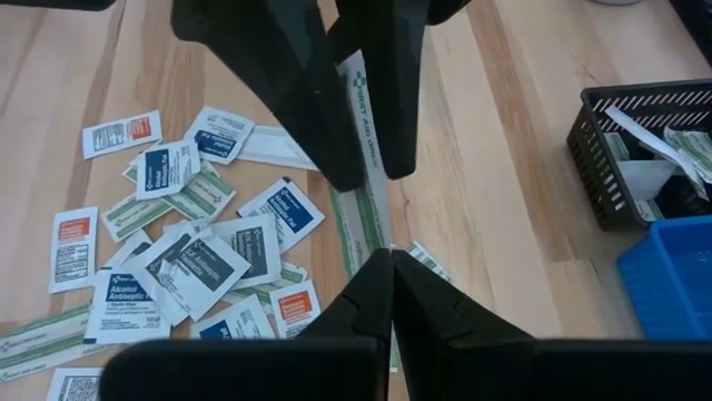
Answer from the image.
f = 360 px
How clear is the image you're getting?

It's evenly lit and fairly clear, though slightly soft in the fine print.

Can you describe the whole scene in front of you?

A wooden tabletop is scattered with small first-aid packets, including antiseptic and alcohol wipes and long green-and-white strips. My dark gripper fingers are around one of the long strips near the middle. On the right are a black slotted basket holding a few packets and part of a blue bin.

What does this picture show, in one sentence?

It shows a dark gripper at a long first-aid strip above a wooden table strewn with small wipe packets, with a black basket and a blue bin off to the right.

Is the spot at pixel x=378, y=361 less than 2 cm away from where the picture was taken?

no

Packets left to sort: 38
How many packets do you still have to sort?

38 packets

